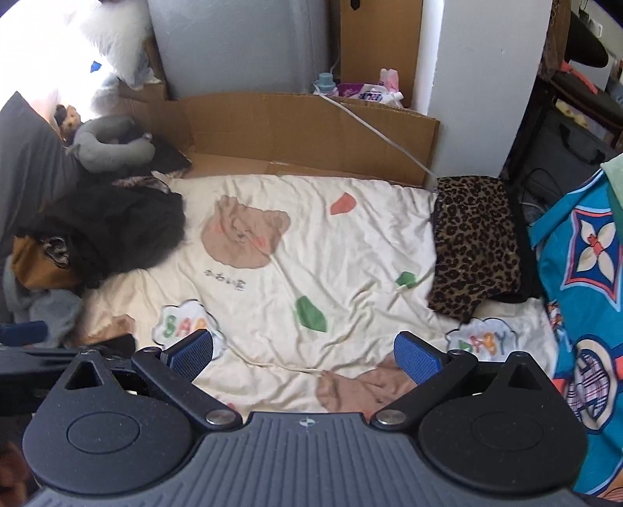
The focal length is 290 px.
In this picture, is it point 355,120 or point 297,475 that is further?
point 355,120

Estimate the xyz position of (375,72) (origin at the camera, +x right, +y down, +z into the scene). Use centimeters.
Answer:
(21.3, -62.7, 77.7)

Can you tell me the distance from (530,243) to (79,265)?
3.456 ft

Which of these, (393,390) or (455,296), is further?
(455,296)

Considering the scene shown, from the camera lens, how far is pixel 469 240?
525 mm

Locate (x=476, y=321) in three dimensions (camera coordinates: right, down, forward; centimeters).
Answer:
(32.8, 11.0, 49.6)

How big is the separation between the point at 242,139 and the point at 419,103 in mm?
519

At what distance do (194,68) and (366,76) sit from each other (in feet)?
1.784

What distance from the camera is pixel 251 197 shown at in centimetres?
71.3

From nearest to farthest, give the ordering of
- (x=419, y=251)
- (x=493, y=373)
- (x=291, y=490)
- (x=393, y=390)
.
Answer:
1. (x=291, y=490)
2. (x=493, y=373)
3. (x=393, y=390)
4. (x=419, y=251)

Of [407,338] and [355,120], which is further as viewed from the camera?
[355,120]

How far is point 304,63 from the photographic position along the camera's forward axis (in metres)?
0.634

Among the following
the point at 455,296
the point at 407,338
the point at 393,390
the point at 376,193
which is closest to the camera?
the point at 407,338

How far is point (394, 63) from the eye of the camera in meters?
0.734

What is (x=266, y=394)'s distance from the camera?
0.441 m

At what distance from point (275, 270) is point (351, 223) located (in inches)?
8.17

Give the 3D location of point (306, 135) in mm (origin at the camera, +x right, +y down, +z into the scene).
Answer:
(-9, -344, 717)

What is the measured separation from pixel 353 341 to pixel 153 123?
0.895 m

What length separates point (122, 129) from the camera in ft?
2.424

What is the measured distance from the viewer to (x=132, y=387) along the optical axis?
0.074m

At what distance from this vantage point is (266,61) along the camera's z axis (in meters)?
0.612

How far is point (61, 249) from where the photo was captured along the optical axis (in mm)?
478

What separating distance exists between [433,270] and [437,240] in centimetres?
6.3
